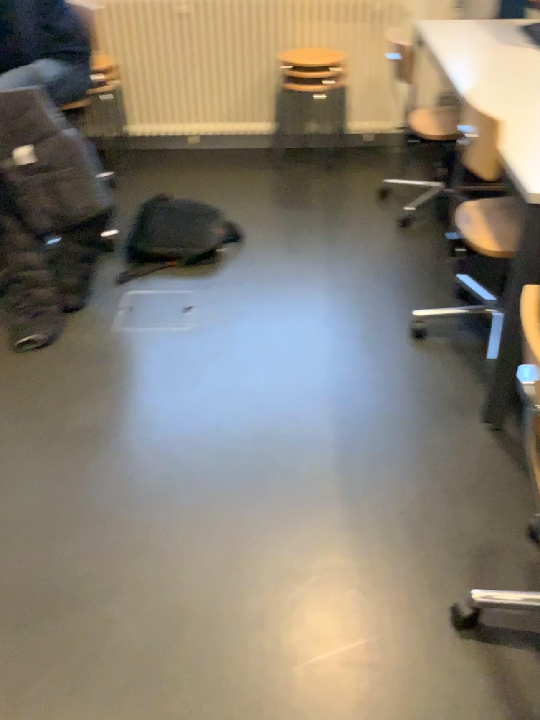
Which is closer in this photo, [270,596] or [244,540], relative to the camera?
[270,596]

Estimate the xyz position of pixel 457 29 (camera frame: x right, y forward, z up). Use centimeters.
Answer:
(90, 322, 159)

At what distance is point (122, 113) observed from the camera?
392 centimetres

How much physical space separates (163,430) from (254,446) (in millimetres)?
286

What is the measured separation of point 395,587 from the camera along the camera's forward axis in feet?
5.18

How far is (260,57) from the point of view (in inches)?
147

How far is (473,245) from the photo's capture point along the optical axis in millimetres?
2231

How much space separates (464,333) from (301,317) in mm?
599

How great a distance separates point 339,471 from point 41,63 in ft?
6.61

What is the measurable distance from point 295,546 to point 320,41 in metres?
2.98

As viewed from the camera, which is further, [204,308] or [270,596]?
[204,308]

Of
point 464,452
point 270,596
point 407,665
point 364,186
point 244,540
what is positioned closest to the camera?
point 407,665

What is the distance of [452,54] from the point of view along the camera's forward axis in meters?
3.03

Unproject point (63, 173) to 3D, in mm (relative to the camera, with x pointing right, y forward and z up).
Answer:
(-732, 2381, 661)

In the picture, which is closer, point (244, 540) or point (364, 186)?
point (244, 540)

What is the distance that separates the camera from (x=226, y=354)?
235 centimetres

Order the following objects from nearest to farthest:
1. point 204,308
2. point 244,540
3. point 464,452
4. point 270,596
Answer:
point 270,596 < point 244,540 < point 464,452 < point 204,308

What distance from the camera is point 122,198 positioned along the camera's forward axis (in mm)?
3764

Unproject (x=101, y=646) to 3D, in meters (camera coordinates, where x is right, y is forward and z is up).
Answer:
(-0.37, 1.47, -0.63)

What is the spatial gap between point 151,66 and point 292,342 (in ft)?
7.22

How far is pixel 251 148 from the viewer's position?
3.96 m

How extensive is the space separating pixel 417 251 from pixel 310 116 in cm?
135

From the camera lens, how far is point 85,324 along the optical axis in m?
2.52
